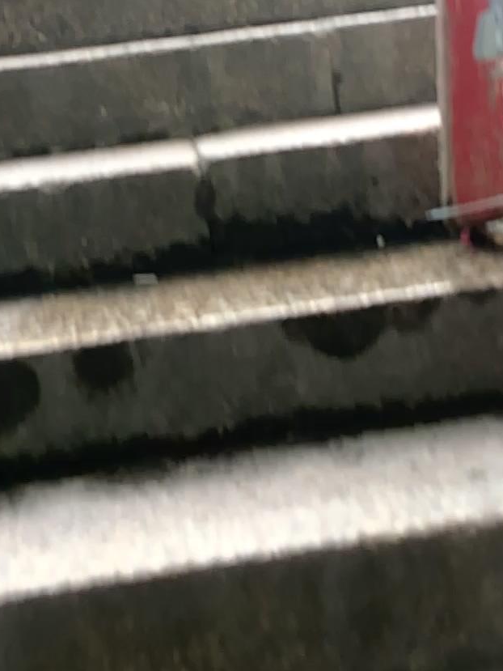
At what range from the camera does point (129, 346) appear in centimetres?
166

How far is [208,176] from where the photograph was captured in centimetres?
192

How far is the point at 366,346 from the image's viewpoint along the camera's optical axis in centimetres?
168

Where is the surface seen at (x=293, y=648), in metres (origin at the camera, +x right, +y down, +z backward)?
(0.04, 0.33, -1.40)

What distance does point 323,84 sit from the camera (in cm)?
218

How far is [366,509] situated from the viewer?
1.38 meters

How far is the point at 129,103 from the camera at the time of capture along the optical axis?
6.95 ft

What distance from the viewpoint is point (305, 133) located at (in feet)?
6.56

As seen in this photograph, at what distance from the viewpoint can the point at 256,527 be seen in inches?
53.9

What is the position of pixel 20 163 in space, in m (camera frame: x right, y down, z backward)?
(-0.35, -0.26, -1.95)

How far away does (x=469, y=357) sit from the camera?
1681 millimetres
